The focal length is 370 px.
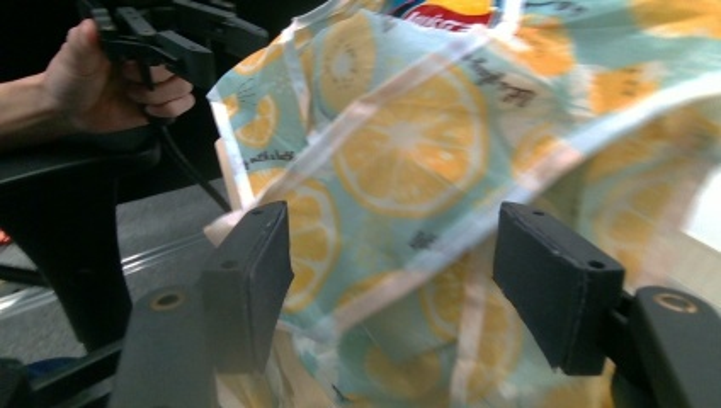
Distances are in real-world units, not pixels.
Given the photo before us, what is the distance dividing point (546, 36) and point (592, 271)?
10.2 centimetres

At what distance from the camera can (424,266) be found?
4.49 inches

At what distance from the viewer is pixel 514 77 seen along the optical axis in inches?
4.52

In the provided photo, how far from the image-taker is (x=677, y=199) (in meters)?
0.110

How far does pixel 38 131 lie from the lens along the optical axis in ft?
1.062

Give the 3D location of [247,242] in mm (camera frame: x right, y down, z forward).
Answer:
(-23, 8, 75)

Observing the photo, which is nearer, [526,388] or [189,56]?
[526,388]

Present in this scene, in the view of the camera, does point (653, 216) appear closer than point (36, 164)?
Yes

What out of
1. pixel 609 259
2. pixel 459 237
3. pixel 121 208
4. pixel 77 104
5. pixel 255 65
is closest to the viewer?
pixel 609 259

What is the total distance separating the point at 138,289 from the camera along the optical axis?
119.8 centimetres

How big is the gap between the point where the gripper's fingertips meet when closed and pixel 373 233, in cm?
1.3

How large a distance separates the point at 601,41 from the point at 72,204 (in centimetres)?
42.9

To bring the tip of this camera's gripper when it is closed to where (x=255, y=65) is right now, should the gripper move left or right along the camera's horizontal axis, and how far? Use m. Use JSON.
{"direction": "left", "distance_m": 0.065}

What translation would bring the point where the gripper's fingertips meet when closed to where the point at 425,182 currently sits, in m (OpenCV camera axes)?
(0.012, -0.013, 0.005)

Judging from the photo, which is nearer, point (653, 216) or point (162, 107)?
point (653, 216)

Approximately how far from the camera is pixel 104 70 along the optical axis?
0.273 meters

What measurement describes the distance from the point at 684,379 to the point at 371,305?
0.079 m

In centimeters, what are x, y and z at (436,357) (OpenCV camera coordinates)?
(3.0, 6.0, 14.4)

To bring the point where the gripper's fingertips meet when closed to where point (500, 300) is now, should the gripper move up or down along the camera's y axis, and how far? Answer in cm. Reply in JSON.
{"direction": "down", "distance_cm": 3.0}

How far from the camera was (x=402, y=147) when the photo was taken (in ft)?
0.409

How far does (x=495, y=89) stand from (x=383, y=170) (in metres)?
0.044

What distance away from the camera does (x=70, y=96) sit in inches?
11.32

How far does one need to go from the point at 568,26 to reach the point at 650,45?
0.088 ft

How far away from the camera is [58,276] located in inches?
15.28

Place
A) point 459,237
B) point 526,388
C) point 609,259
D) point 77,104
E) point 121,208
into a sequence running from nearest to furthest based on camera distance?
point 609,259 < point 459,237 < point 526,388 < point 77,104 < point 121,208

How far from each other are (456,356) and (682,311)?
91 millimetres

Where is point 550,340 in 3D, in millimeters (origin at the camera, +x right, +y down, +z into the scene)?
(40, 29, 77)
